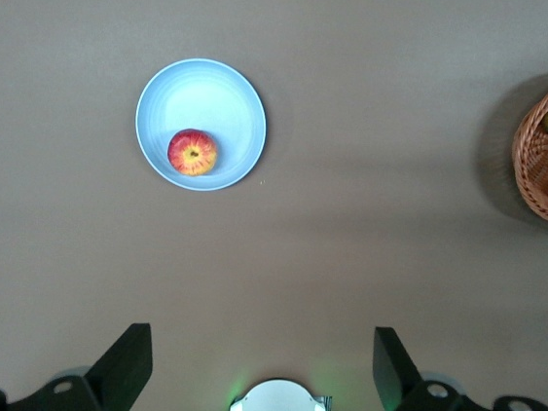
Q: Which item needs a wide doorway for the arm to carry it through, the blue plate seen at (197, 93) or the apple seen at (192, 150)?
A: the blue plate
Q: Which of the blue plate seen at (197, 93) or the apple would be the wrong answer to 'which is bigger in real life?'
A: the apple
